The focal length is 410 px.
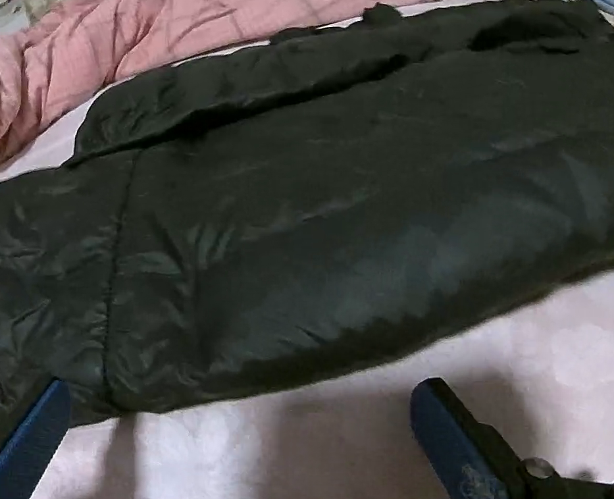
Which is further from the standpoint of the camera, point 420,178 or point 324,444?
point 420,178

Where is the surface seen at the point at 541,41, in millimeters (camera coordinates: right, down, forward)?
(181, -151, 233)

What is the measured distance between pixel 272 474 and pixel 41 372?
93 millimetres

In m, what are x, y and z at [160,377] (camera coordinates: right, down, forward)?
(-0.045, 0.041, 0.117)

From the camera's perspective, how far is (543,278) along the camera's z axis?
11.2cm

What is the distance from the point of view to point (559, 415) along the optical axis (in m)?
0.100

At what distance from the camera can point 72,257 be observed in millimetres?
147

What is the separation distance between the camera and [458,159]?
13.1 cm

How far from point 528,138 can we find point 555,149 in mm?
12

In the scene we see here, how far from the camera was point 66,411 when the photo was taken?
9.1 centimetres

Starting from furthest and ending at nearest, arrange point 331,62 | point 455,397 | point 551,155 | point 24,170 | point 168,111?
point 24,170
point 168,111
point 331,62
point 551,155
point 455,397

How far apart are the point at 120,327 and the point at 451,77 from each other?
182 mm

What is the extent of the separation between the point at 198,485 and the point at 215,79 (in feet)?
0.872

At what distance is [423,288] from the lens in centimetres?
11.1

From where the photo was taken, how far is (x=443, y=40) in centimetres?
23.1

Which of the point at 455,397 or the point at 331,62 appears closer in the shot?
the point at 455,397

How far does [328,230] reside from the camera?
5.01 inches

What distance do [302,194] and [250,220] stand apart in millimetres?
21

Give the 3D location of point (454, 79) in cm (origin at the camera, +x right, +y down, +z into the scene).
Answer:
(7.3, -8.0, 17.3)

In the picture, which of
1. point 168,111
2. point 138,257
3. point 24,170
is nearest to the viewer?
point 138,257

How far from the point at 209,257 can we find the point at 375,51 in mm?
173

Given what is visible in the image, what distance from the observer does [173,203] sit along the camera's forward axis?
6.23 inches

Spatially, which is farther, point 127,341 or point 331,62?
point 331,62
